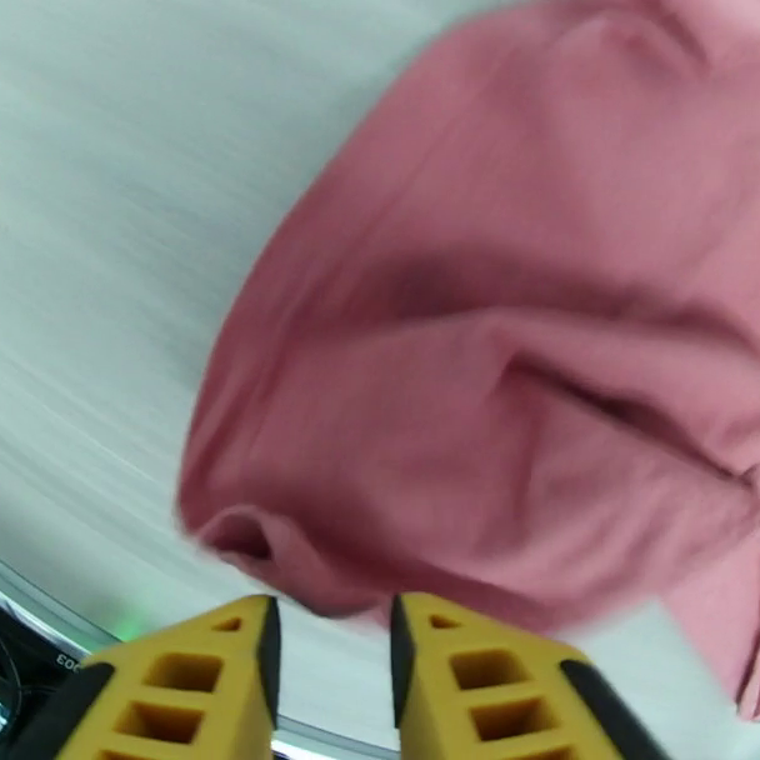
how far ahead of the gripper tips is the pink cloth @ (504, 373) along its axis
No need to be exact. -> 7 centimeters
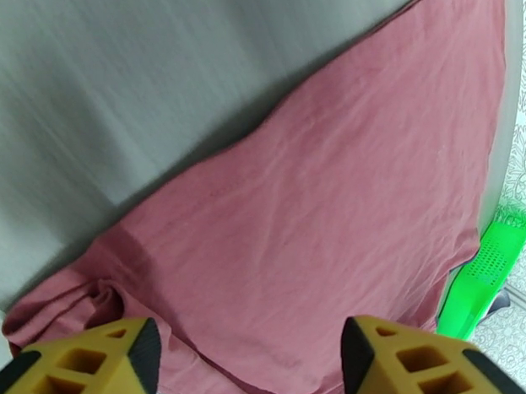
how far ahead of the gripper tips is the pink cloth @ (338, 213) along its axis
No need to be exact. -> 10 centimeters
